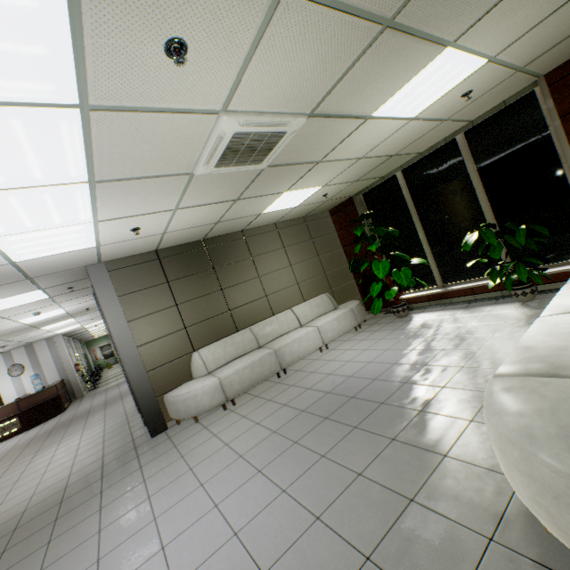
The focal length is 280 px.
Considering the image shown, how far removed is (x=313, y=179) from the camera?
5.05 m

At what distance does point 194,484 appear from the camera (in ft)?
10.5

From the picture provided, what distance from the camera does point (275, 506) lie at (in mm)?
2436

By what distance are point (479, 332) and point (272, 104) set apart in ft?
13.9

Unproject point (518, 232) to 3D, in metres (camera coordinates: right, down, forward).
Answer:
(3.71, -0.83, 4.52)

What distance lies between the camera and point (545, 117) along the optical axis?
4.53 meters

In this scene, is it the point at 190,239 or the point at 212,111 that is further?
the point at 190,239

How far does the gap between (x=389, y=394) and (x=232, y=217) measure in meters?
4.05

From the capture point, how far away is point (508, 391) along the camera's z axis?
1.78 meters

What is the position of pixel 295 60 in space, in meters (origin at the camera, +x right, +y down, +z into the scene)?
(0.08, -1.68, 2.13)

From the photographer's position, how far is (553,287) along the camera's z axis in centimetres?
495

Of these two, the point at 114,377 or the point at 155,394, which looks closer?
the point at 155,394

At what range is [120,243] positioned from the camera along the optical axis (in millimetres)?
4613

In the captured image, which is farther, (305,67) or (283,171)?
(283,171)

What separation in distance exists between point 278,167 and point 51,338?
15651 millimetres

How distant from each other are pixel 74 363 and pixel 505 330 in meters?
18.5

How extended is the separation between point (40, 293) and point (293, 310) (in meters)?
5.29

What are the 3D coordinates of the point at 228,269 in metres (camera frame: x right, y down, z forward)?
(-1.29, -0.35, 6.48)

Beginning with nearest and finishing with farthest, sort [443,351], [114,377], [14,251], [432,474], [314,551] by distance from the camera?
[314,551], [432,474], [14,251], [443,351], [114,377]

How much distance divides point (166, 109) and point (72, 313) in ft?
31.8

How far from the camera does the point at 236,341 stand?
19.9 feet

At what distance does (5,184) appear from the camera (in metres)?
2.29

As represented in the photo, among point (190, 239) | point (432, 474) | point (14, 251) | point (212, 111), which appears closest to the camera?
point (432, 474)
